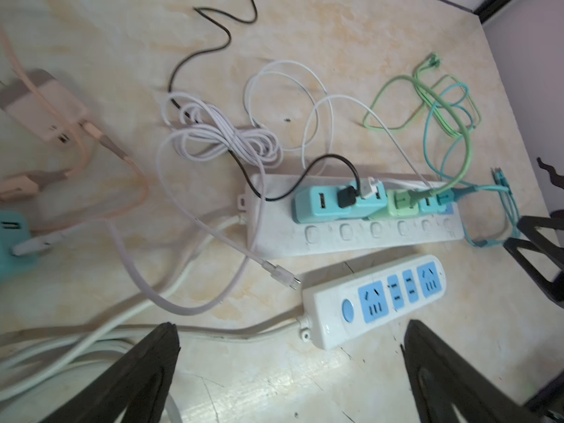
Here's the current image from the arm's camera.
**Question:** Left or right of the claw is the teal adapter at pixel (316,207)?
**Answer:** right

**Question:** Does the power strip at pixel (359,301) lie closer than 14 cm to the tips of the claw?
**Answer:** no

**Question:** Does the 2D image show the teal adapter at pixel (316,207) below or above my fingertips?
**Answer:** above

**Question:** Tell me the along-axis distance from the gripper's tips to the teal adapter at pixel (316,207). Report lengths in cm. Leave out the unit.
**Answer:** 11.5

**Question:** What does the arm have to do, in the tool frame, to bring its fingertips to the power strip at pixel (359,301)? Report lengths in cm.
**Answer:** 7.6 to the right, then 11.0 down, then 11.4 forward

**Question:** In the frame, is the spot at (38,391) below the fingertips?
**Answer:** yes

